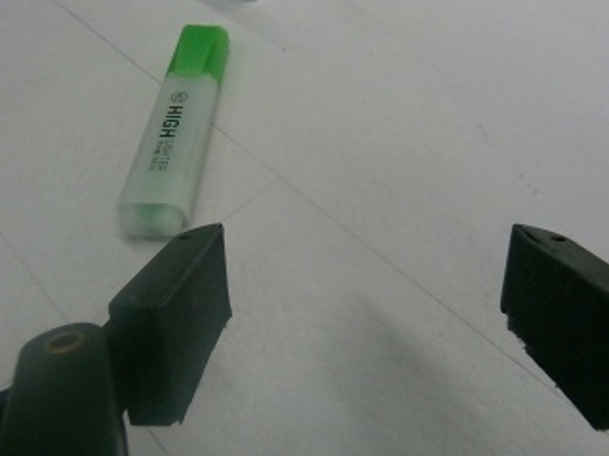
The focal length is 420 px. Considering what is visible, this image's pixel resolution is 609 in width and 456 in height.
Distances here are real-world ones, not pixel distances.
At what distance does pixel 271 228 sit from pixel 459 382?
8.7cm

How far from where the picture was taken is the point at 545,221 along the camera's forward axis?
0.165 m

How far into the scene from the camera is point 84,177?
177 millimetres

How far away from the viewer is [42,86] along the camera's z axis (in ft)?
0.678

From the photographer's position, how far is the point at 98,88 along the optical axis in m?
0.206

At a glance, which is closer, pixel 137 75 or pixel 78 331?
pixel 78 331

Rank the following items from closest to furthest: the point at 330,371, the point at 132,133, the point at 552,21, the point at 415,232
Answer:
the point at 330,371 < the point at 415,232 < the point at 132,133 < the point at 552,21

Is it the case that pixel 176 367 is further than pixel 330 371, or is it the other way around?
pixel 330 371

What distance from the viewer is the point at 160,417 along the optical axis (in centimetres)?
7.1

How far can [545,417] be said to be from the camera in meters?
0.126

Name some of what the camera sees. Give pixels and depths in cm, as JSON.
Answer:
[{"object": "highlighter", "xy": [174, 132], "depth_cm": 17.0}]

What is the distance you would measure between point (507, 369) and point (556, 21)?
0.223 metres

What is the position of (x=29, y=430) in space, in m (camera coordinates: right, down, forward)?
(-0.032, 0.024, 0.050)

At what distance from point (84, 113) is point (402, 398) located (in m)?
0.184

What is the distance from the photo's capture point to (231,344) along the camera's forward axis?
139 millimetres

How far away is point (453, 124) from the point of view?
19.5 centimetres

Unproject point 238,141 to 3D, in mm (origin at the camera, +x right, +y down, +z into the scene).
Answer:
(-29, -39, 188)

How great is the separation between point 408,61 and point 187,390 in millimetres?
202
